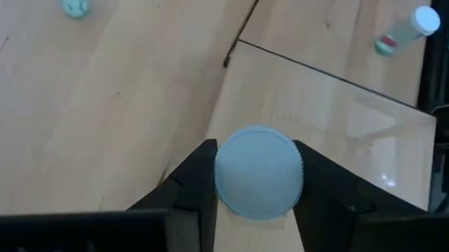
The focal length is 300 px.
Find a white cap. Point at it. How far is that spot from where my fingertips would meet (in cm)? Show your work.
Where the fingertips would meet: pixel (254, 157), depth: about 11.0 cm
White cap: pixel (259, 171), depth: about 8.7 cm
Forward = object depth - fingertip depth = 8.7 - 11.0 = -2.3 cm
Right of the fingertips: about -0.1 cm
Down from the fingertips: about 0.0 cm
Straight-line distance = sqrt(forward^2 + right^2 + down^2) = sqrt((-2.3)^2 + (-0.1)^2 + 0.0^2) = 2.3 cm
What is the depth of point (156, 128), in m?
0.264
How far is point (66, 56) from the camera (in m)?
0.261
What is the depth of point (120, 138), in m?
0.255
